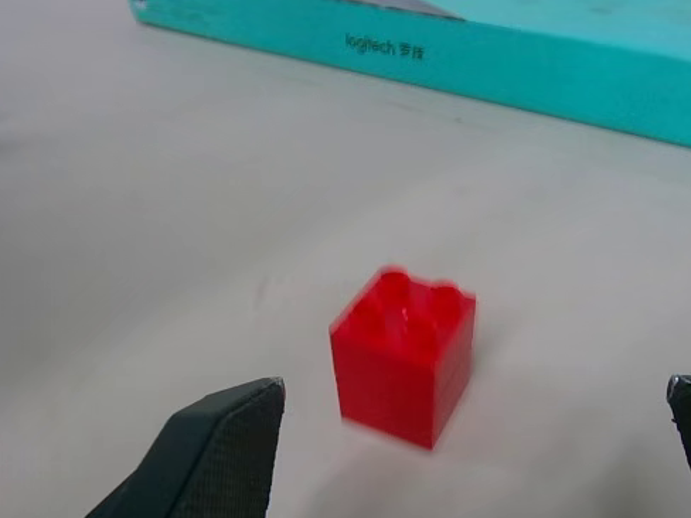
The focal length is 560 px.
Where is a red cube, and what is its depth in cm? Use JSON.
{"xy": [402, 358], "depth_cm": 13.1}
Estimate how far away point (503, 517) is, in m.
0.132
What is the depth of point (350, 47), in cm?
35.1
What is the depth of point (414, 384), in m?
0.134
